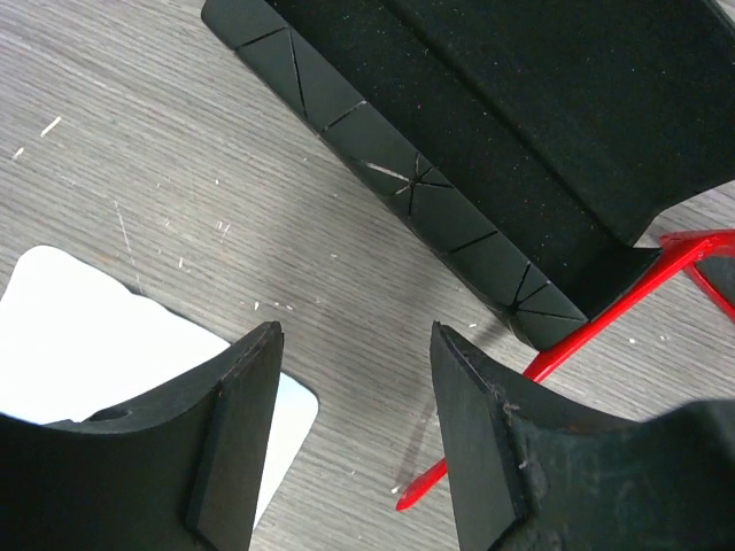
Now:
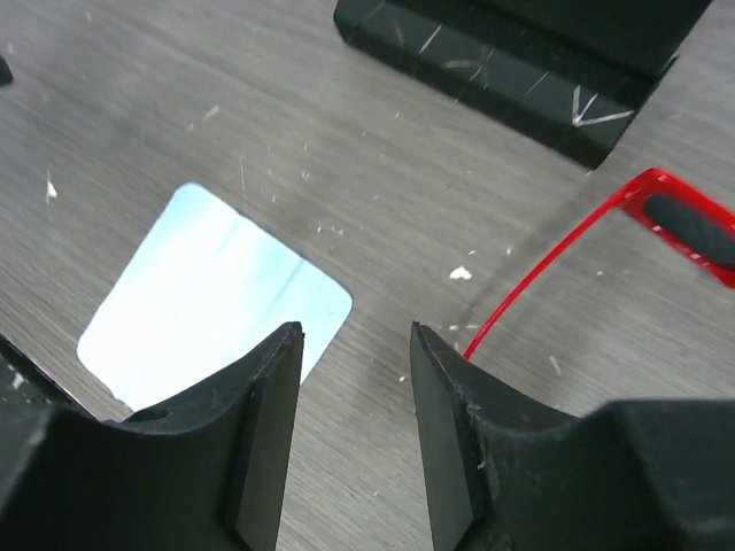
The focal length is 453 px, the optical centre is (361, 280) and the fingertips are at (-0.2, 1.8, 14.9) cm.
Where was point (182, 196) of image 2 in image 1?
[33, 262]
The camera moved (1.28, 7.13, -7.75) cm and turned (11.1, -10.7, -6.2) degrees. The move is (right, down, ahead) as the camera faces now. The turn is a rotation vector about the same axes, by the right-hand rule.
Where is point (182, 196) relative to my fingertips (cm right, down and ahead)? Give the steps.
In image 1: (33, 262)
Lens distortion: small
Corrected for the turn = (33, 262) rotated by (-11.1, 10.7, 6.2) degrees = (146, 320)
Parallax in y = 320 − 196 = 124 px
Pixels from centre = 320 − 280 = 40 px
Depth = (focal length × move down − pixels from centre × move ahead) / parallax = (453 × 7.13 − 40 × (-7.75)) / 124 = (3229.89 − (-310)) / 124 = 3539.89 / 124 = 28.5 cm
Right of the camera = (x − centre x) × depth / focal length = (182 − 361) × 28.5 / 453 = -11.3 cm
Down from the camera = (y − centre y) × depth / focal length = (196 − 280) × 28.5 / 453 = -5.3 cm
Offset = (right, down, depth) − fingertips = (-11.3, -5.3, 28.5) − (-0.2, 1.8, 14.9) = (-11.1, -7.1, 13.6) cm
If I closed now, would that point be between the fingertips? no
